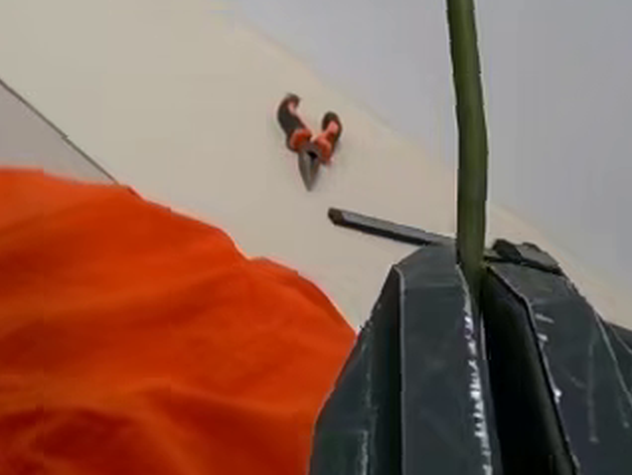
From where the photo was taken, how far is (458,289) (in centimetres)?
7.7

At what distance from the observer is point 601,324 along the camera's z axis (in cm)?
7.2

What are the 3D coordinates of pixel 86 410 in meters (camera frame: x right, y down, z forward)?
(-0.064, 0.049, 0.232)

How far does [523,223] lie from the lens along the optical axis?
669mm

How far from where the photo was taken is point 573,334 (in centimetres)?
7.0

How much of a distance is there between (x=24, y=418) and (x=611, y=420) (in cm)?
19.8

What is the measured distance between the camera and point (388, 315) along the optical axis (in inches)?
3.00

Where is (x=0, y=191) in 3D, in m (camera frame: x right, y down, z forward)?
(-0.122, -0.018, 0.326)

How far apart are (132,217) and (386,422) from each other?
25.2 cm

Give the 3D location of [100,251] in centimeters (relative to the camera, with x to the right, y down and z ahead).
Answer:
(-7.8, 0.5, 30.2)

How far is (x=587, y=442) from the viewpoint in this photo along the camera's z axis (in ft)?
0.197

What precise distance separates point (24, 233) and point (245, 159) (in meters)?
0.260

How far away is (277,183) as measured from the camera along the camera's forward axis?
54.6 cm

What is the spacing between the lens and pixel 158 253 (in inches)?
11.96

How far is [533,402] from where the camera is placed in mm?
66
